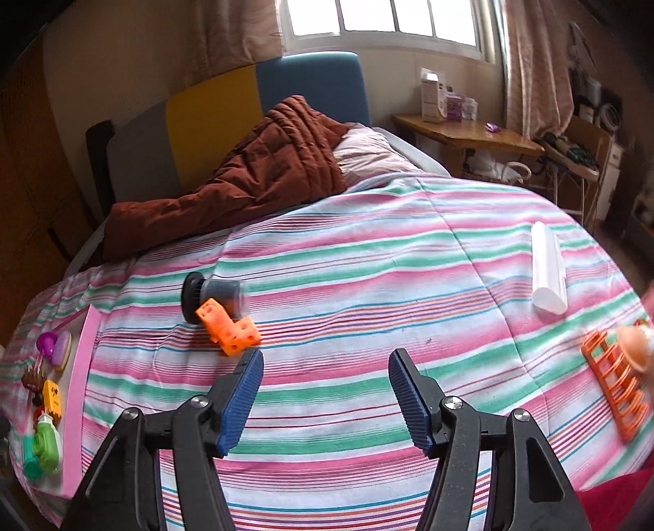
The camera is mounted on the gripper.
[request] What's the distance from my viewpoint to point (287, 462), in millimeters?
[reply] About 154 millimeters from the camera.
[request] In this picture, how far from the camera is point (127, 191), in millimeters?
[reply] It's about 783 millimeters away.
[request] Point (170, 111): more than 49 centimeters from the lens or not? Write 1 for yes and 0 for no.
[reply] 1
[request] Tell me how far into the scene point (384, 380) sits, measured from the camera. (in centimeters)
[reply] The depth is 19.4 centimeters.
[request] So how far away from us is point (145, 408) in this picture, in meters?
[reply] Depth: 0.185 meters.
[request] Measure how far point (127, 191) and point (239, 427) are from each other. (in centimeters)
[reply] Around 118.3 centimeters, point to point.
